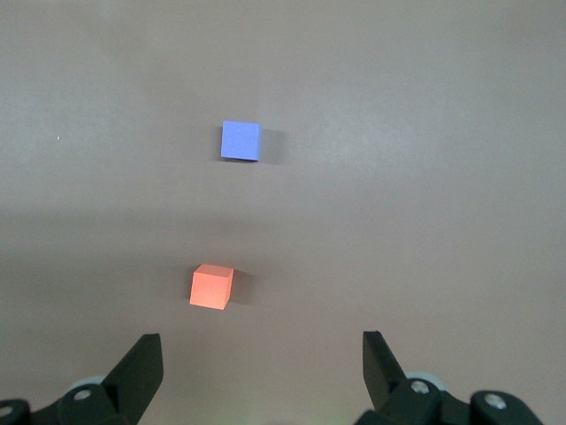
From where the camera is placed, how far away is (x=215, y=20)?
0.604 metres

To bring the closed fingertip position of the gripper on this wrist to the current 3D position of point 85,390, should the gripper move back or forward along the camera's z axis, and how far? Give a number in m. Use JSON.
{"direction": "back", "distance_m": 0.060}

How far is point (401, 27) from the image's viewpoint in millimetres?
598

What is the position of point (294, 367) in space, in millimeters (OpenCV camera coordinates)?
(18, 311, 689)

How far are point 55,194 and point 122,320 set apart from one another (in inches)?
10.95

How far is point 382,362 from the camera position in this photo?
12.4 centimetres

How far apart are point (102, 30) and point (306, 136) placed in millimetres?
415

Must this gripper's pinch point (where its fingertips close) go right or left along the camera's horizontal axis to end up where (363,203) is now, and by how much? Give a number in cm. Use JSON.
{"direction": "right", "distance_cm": 15.6}

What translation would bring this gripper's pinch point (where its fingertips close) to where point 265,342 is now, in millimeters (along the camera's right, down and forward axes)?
(-28, 197, 519)

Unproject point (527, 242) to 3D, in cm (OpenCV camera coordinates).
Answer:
(45.9, 5.4, 64.2)

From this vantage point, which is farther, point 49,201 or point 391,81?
point 49,201

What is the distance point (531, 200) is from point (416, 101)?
28.7cm

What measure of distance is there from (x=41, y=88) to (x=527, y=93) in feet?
2.907

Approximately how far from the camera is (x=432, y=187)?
0.634 m

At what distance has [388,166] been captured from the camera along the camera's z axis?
0.631 m

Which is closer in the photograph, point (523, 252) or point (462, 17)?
point (462, 17)

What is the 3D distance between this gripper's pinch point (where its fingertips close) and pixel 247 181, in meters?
0.496

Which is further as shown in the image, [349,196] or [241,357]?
[241,357]

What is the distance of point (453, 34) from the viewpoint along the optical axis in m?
0.598

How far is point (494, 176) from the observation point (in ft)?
2.061

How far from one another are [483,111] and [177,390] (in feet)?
2.643

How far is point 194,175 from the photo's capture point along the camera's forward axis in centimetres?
64.2

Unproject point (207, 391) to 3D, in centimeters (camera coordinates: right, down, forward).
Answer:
(-16.0, 36.6, 70.1)

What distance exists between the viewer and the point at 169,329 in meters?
0.684

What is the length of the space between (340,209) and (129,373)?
549 mm
